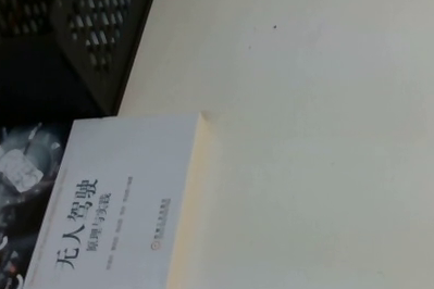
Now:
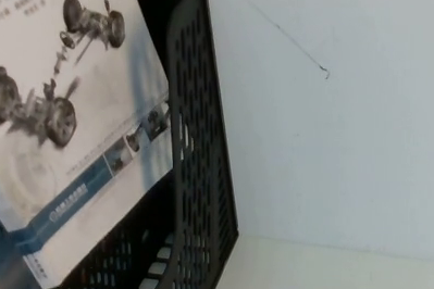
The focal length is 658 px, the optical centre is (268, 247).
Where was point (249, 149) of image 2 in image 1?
out of view
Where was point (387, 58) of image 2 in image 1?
out of view
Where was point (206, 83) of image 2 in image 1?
out of view
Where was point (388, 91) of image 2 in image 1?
out of view
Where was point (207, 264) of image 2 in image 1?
out of view
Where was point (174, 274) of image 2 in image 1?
out of view
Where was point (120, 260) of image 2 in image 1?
out of view
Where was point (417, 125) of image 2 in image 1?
out of view
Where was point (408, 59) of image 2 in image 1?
out of view
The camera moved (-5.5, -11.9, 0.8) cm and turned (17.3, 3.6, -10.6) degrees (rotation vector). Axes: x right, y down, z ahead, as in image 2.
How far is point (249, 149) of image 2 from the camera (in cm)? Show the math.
In image 1: out of view, so can't triangulate
Estimated depth ≈ 61.4 cm
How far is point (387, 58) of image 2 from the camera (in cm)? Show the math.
In image 1: out of view, so can't triangulate
Estimated depth ≈ 51.5 cm
